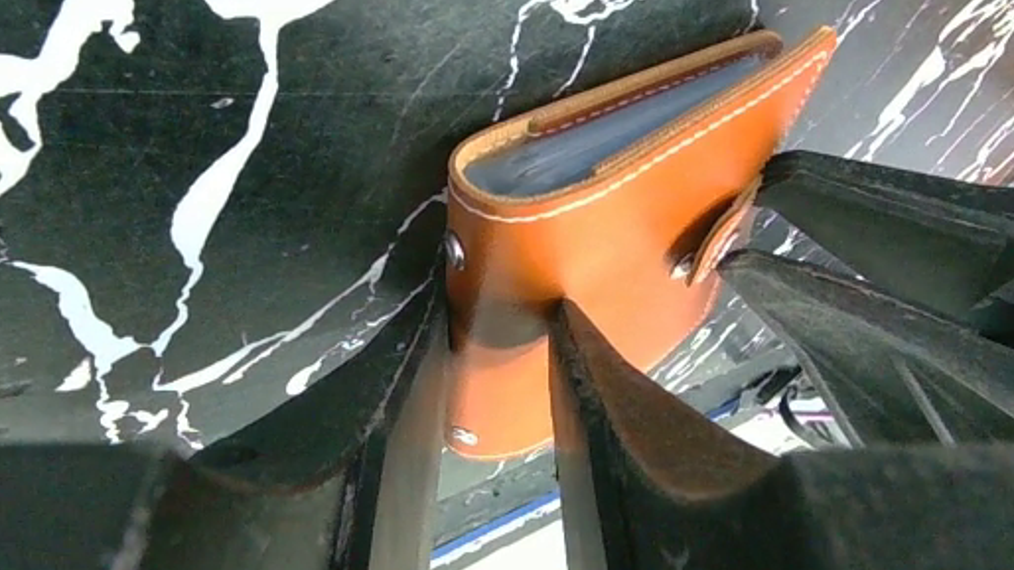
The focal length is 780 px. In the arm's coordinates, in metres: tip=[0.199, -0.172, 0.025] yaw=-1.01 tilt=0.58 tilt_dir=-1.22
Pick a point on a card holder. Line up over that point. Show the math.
Card holder: at (606, 200)
Spot straight below the gripper: (497, 304)
Error right in the image ≈ 0.014 m
Error up in the image ≈ 0.037 m
Image right, in the arm's axes = (cos(yaw), sin(yaw)) = (cos(-1.01), sin(-1.01)) = (0.532, -0.847)
Image up, in the arm's axes = (-sin(yaw), cos(yaw)) = (0.847, 0.532)
Move = error right · image right + error up · image up = 0.014 · (0.532, -0.847) + 0.037 · (0.847, 0.532) = (0.039, 0.008) m
Goal = tip + move = (0.199, -0.172) + (0.039, 0.008) = (0.238, -0.164) m
Length of the move = √(0.039² + 0.008²) = 0.040 m
Lined up already (within 0.02 m)? 0.040 ≥ 0.02, so no
